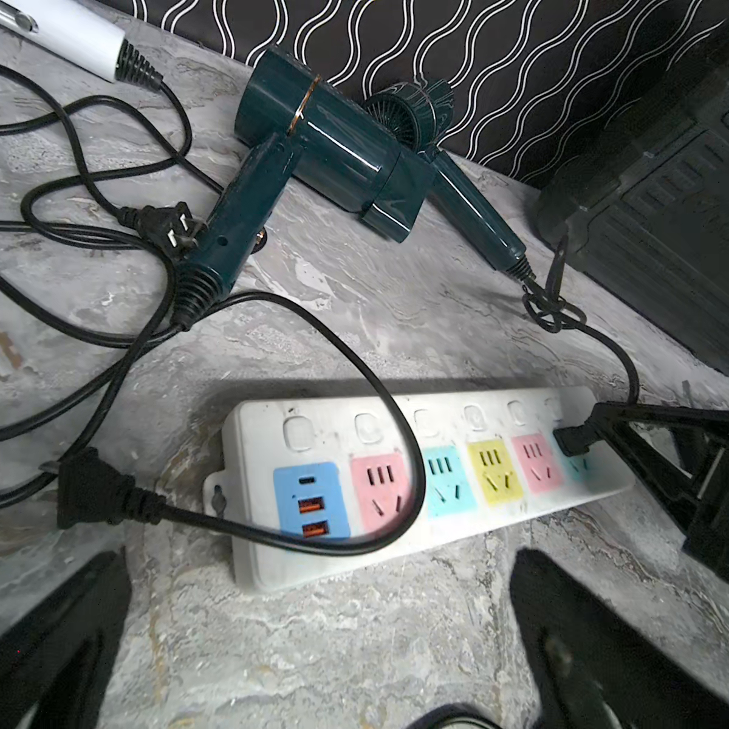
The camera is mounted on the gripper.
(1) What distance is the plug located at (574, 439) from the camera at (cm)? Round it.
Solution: 28
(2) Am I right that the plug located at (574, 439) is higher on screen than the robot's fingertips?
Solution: yes
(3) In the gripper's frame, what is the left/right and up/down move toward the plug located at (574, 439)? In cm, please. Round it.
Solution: 18 to the right, 10 down
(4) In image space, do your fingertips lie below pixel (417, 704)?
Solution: no
